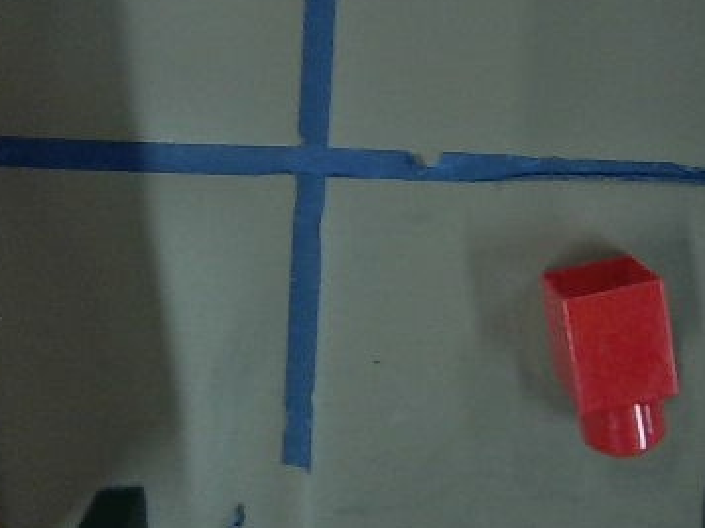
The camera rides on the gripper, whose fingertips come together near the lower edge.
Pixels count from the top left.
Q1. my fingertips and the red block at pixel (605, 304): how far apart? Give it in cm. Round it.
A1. 13

